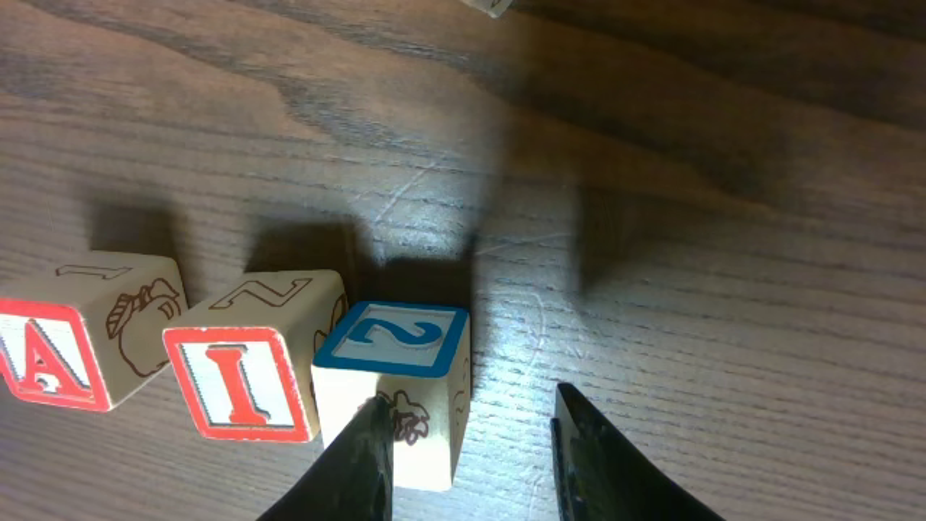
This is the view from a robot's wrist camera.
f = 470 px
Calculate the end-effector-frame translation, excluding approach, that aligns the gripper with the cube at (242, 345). Left by 0.04 meters; up by 0.01 meters
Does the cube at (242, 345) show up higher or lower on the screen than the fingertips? Higher
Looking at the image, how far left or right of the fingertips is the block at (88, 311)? Left by 0.08 meters
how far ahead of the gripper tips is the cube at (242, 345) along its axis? Around 0.01 meters
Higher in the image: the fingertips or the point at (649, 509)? The fingertips
